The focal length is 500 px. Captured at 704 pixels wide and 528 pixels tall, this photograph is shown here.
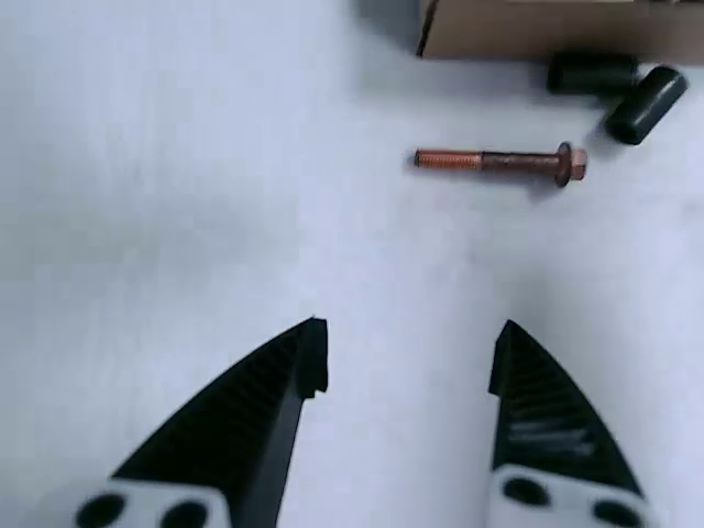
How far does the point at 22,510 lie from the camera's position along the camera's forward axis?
0.23 meters

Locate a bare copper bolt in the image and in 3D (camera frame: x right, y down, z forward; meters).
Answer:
(501, 162), at (0.067, -0.046, 0.226)

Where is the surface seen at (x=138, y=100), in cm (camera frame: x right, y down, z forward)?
(-10.4, -7.9, 24.1)

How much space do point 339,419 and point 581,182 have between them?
15.9 cm

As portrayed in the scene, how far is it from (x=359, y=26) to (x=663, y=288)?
191 millimetres

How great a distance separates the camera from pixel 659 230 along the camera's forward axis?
9.19 inches

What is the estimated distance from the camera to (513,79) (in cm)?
24.0

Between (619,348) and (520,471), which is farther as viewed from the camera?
(619,348)

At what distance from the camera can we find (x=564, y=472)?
8.1 cm

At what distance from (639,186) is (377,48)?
0.463 feet

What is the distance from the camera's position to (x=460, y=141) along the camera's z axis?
0.781 ft

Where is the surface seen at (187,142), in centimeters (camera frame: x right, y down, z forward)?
(-7.9, -5.8, 23.9)

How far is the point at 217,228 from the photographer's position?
0.771 ft

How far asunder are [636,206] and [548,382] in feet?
0.55

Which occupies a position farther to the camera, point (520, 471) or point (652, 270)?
point (652, 270)

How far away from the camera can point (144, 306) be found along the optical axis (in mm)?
232

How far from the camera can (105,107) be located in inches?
9.49
